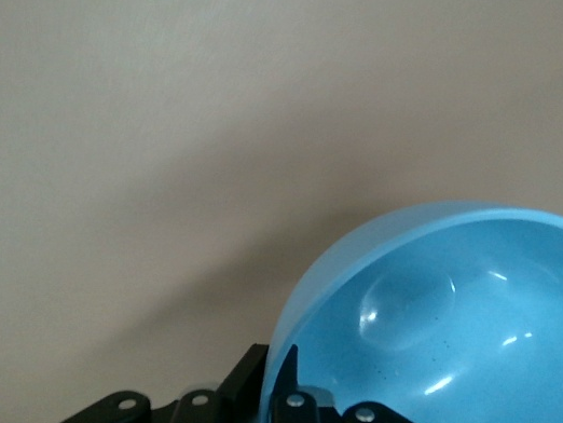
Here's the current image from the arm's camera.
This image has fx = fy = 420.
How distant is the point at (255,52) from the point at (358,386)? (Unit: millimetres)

175 mm

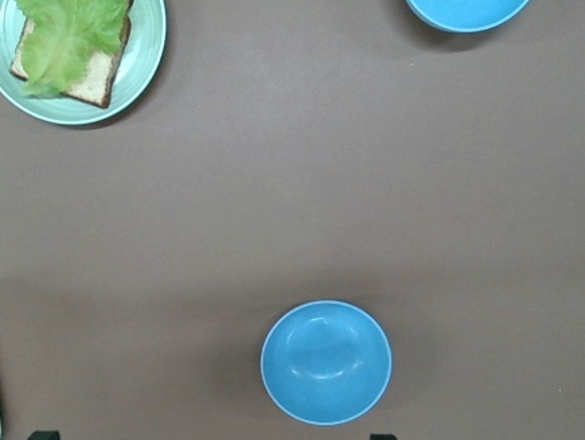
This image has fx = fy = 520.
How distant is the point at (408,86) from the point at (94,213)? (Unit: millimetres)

360 mm

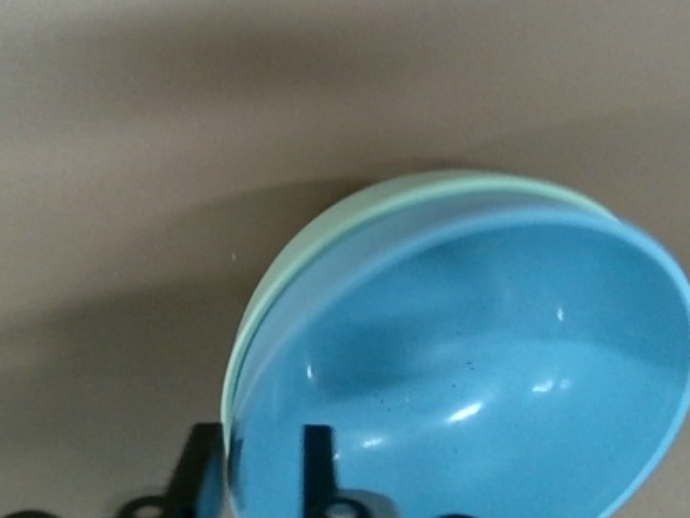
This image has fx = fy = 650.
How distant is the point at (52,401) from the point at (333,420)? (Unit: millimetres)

98 mm

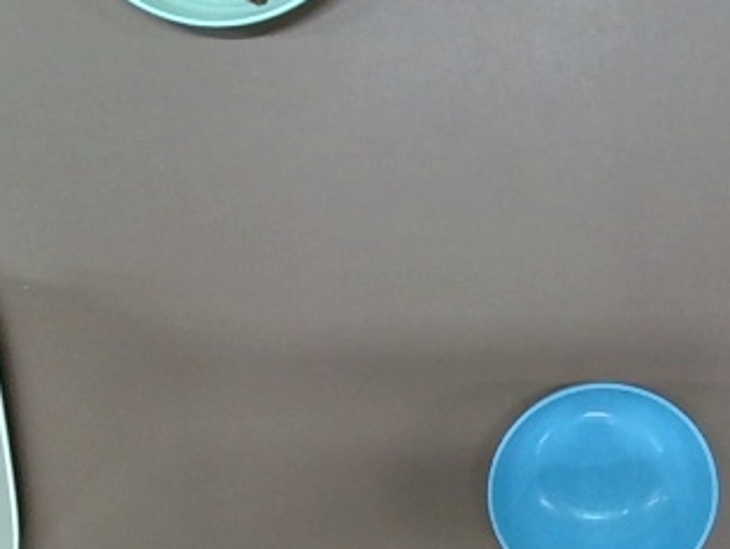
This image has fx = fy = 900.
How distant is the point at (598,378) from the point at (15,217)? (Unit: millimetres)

383 mm

